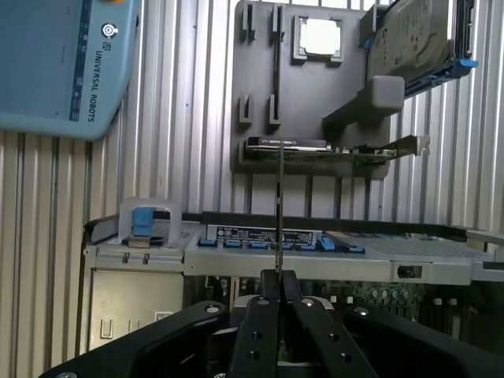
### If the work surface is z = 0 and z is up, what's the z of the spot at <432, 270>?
170 mm.

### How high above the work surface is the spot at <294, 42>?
20 mm.

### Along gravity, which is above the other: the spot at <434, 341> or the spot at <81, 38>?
The spot at <434, 341>.

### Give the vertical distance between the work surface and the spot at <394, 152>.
89 mm.

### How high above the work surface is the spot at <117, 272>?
166 mm.

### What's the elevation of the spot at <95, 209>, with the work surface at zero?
0 mm.

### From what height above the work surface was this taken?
398 mm.

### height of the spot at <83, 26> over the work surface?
39 mm.

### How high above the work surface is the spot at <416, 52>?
115 mm.

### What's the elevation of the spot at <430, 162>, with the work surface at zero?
0 mm.

